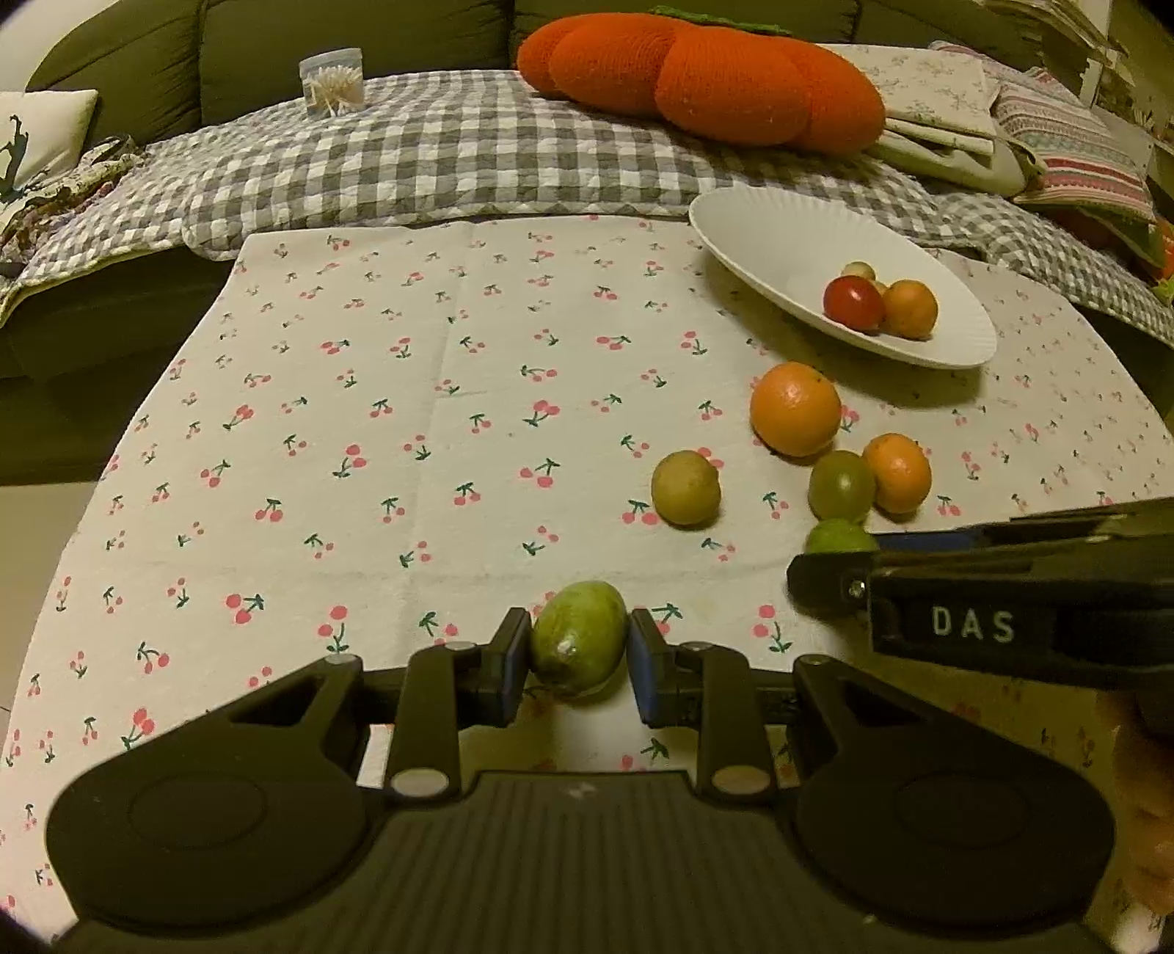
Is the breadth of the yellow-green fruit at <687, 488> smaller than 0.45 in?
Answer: Nope.
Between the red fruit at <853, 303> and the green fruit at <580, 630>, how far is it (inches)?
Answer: 9.8 in.
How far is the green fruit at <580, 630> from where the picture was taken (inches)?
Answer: 5.4 in.
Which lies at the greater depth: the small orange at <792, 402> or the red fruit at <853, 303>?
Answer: The red fruit.
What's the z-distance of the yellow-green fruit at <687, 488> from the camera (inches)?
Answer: 7.5 in.
